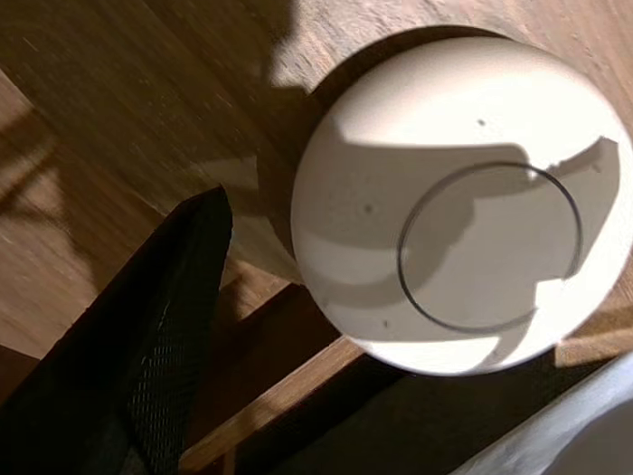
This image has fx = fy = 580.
Question: Is the white round plastic speaker near column 465, row 205 more than 200 millimetres wide, edge to edge? True or false?
Answer: false

Question: Please report the distance between the lens and the white round plastic speaker near column 465, row 205. Roughly is fine. Don't use digits.
Answer: one hundred sixty-eight millimetres

